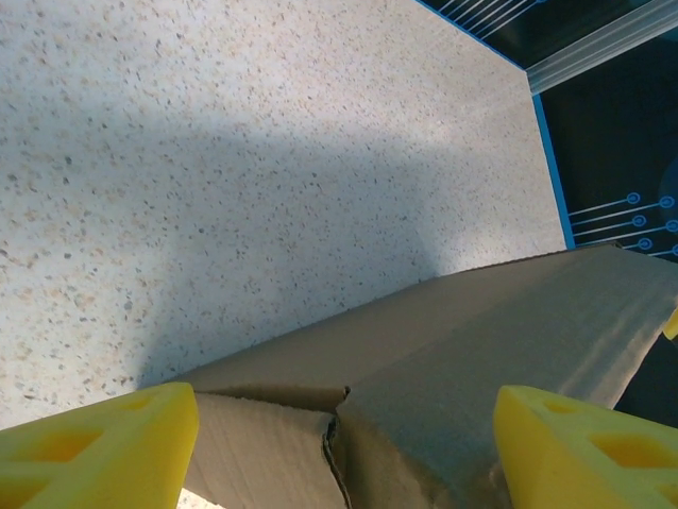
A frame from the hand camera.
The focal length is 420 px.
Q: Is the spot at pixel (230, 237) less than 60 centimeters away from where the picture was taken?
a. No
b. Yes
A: b
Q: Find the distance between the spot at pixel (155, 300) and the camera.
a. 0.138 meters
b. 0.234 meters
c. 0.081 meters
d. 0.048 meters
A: b
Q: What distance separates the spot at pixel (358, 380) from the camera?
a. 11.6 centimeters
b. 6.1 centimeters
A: a
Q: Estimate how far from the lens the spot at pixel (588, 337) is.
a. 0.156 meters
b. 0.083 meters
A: a
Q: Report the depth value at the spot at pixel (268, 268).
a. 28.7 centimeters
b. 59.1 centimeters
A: a
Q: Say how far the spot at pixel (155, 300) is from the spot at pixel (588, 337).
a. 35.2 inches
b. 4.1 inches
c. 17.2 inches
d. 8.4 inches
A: d
